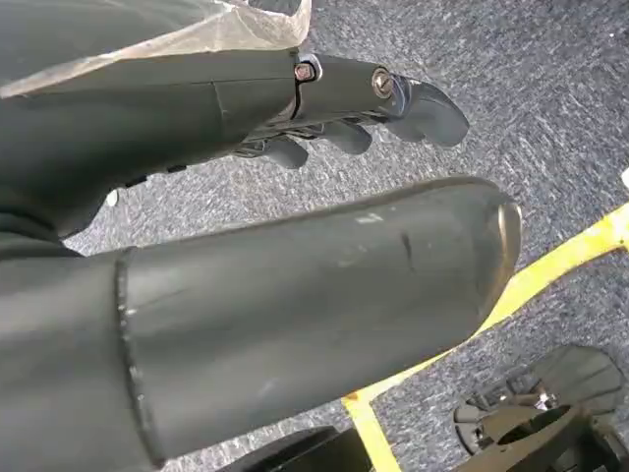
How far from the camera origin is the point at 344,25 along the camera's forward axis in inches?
29.24

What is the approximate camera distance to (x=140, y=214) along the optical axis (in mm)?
1020

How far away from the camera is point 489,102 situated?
1.907 ft

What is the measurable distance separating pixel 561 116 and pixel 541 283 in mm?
223

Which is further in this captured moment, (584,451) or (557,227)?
(557,227)

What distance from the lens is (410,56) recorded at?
66.2 centimetres

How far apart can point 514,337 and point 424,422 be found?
187 mm

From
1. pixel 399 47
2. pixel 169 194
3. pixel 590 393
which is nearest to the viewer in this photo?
pixel 590 393

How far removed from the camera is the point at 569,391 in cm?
48.2

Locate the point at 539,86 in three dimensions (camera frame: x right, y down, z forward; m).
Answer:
(0.306, -0.205, 0.545)

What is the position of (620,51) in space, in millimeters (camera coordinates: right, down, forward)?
(387, -234, 493)

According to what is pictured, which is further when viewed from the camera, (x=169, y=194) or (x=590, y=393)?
(x=169, y=194)

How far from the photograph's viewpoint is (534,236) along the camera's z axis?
0.53 metres

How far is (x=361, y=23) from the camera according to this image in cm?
72.2

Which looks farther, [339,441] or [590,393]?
[590,393]

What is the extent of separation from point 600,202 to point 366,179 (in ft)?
1.10

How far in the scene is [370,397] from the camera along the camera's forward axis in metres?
0.66

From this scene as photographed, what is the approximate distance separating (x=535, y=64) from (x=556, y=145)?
0.12m

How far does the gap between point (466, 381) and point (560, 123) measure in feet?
1.22

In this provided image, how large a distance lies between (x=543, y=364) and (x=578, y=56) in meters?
0.41

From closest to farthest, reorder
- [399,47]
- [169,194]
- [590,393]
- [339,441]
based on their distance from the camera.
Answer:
[339,441], [590,393], [399,47], [169,194]

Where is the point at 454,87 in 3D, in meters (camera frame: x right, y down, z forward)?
(0.211, -0.224, 0.614)

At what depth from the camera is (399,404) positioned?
627 millimetres
